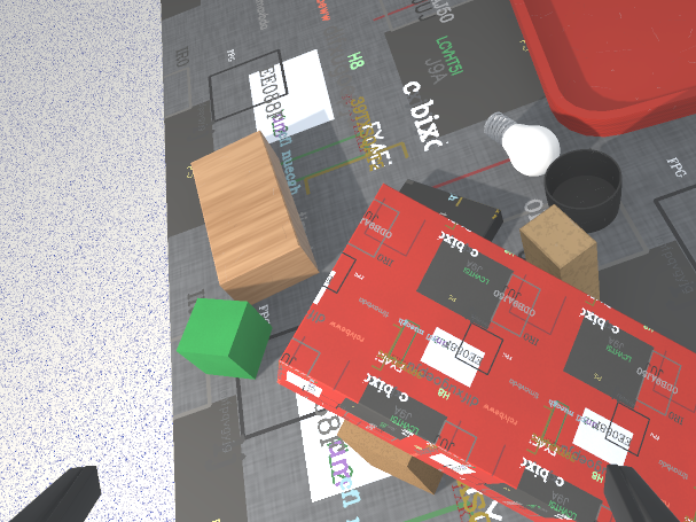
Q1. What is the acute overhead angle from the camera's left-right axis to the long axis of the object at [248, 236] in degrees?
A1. 72°

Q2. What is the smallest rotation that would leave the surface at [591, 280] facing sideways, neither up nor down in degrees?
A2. 0°

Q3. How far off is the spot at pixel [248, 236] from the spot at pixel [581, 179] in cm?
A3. 20 cm

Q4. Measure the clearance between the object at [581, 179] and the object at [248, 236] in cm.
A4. 14 cm

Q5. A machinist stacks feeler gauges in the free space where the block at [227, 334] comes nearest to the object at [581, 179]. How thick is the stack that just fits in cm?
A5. 18 cm

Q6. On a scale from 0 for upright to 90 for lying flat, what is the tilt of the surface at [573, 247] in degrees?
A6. 89°

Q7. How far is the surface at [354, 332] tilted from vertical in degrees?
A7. 61°

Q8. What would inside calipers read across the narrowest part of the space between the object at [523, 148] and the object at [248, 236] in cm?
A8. 13 cm

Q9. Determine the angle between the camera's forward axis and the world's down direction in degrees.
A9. 38°

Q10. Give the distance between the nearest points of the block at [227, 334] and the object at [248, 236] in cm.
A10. 1 cm

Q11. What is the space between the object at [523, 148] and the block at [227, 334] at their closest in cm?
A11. 17 cm

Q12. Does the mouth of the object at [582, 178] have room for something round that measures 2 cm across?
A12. Yep

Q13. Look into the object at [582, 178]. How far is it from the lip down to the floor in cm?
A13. 2 cm

